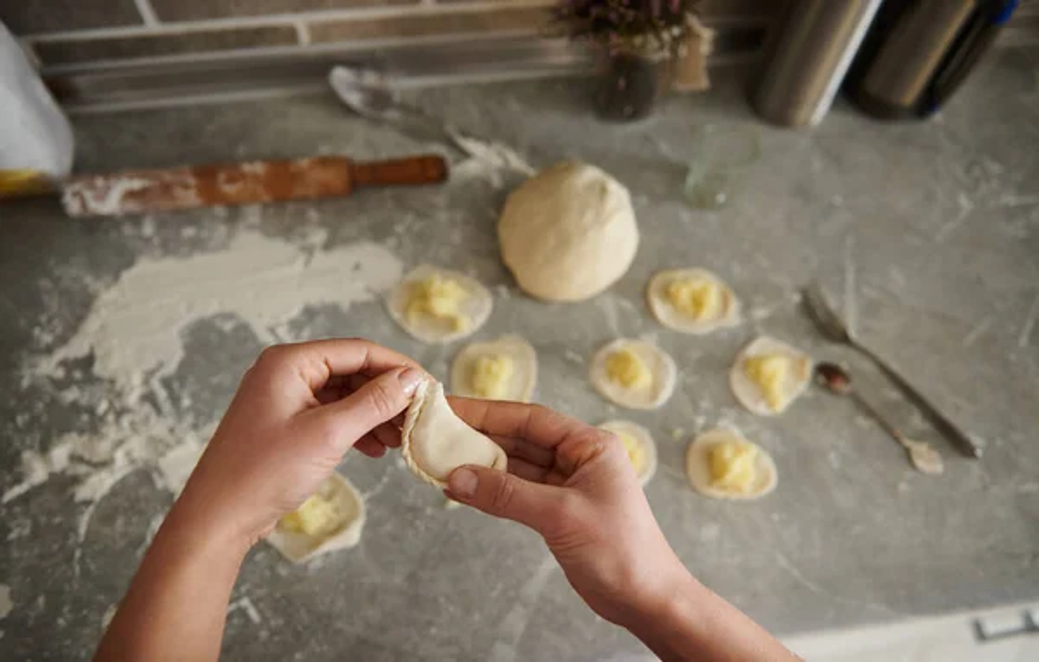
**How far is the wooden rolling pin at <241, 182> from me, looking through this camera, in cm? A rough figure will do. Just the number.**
72

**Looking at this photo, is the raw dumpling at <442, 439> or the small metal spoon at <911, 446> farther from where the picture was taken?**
small metal spoon

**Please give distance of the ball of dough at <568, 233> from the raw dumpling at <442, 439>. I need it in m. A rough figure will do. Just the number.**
0.22

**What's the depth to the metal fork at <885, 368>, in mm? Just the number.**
691

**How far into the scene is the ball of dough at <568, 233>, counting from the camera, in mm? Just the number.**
674

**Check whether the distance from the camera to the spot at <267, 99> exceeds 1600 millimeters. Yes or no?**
No

